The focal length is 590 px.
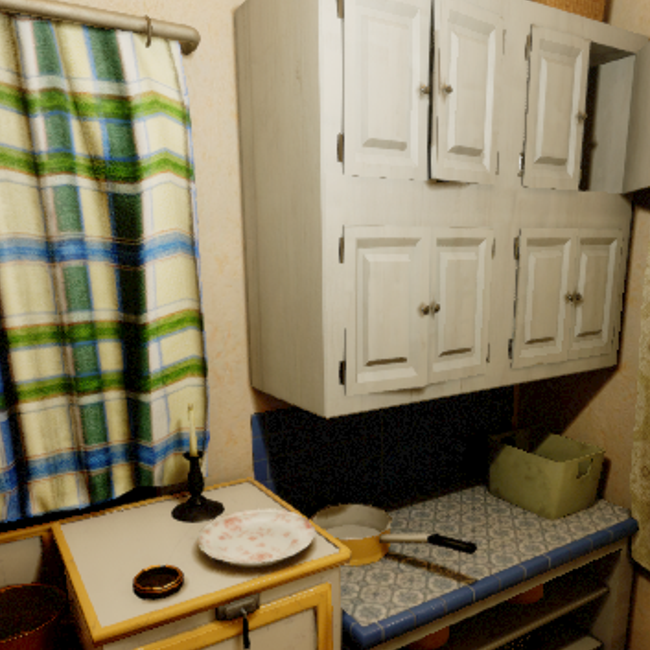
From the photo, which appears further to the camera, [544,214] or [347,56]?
[544,214]

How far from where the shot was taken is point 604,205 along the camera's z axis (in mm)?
2073

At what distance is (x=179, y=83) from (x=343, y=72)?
0.49 m

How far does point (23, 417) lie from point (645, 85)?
2.11 meters

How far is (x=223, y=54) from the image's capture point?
5.97ft

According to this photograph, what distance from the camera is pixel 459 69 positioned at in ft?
5.36

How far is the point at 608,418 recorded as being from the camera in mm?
2298

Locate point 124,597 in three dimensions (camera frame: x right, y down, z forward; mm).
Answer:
(-445, 605, 1241)

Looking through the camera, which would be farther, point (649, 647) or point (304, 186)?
point (649, 647)

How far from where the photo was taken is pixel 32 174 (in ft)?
5.00

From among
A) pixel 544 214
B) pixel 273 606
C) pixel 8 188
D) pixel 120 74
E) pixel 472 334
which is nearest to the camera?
pixel 273 606

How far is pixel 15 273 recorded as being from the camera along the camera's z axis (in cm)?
149

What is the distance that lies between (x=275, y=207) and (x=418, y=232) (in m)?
0.41

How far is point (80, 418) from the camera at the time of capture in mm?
1606

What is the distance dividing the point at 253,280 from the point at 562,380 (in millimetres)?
1416

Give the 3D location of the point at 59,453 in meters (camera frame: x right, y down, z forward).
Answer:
(-0.74, 0.36, 1.60)

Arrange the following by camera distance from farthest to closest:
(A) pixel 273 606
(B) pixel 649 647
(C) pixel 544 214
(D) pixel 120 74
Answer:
(B) pixel 649 647
(C) pixel 544 214
(D) pixel 120 74
(A) pixel 273 606

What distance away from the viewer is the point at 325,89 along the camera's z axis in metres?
1.46

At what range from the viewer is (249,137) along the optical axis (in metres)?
1.81

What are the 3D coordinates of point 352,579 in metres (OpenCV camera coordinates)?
(0.08, 0.78, 1.72)

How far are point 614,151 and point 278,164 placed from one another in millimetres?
1252

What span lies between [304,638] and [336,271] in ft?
3.01

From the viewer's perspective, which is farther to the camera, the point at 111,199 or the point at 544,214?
the point at 544,214
